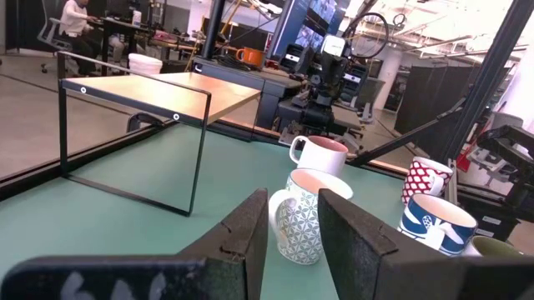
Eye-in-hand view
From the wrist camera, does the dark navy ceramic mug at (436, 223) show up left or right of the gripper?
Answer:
Right
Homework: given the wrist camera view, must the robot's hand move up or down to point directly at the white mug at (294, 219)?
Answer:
Down
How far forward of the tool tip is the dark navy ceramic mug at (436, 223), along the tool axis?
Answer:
Roughly 18.9 cm
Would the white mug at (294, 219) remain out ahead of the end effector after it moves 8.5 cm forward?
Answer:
Yes
